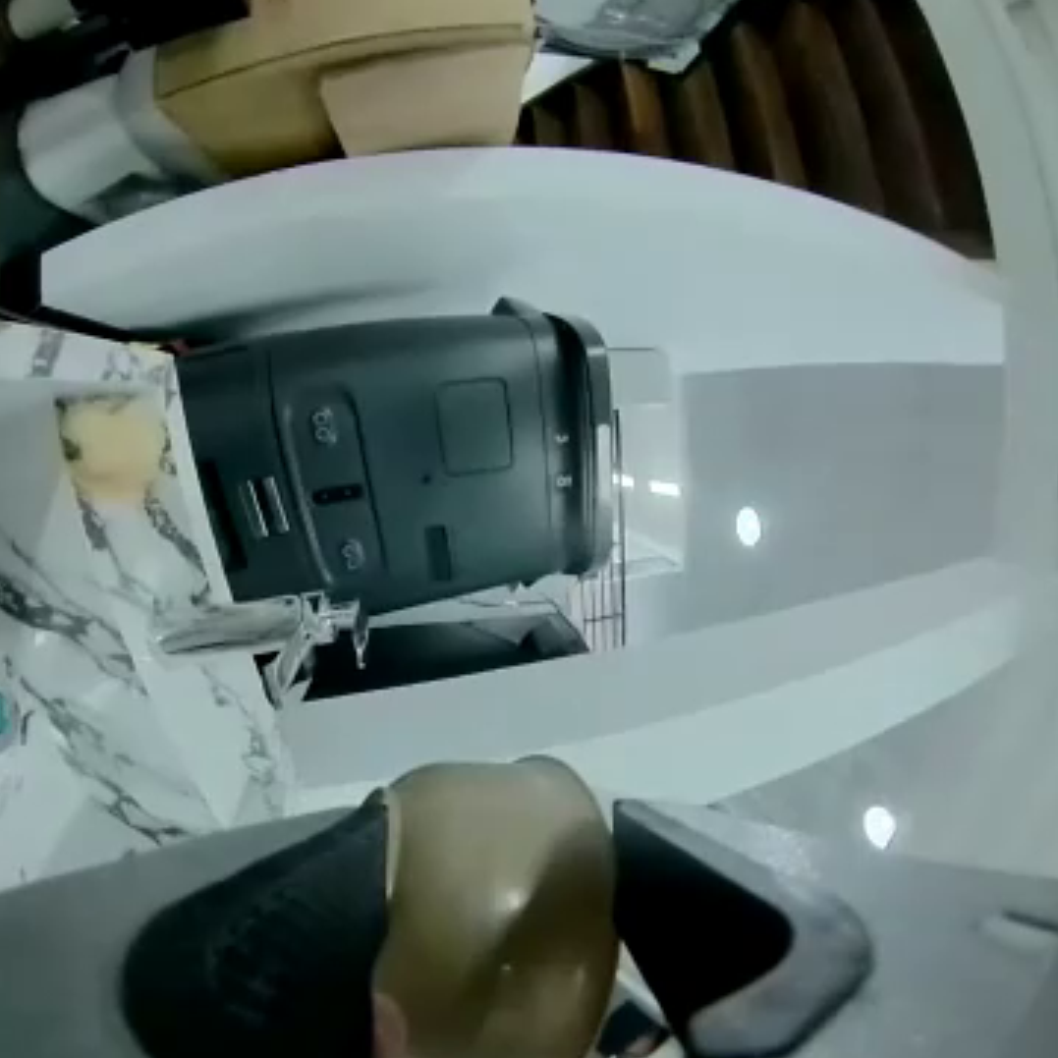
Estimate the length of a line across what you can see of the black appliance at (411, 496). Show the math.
Physical span ≈ 50.9 cm
Edges: (386, 322), (427, 599)
Apparent span = √((427 − 386)² + (599 − 322)²) = 280 px
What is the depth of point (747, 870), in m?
0.067
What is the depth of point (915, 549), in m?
3.024
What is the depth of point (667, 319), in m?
1.383
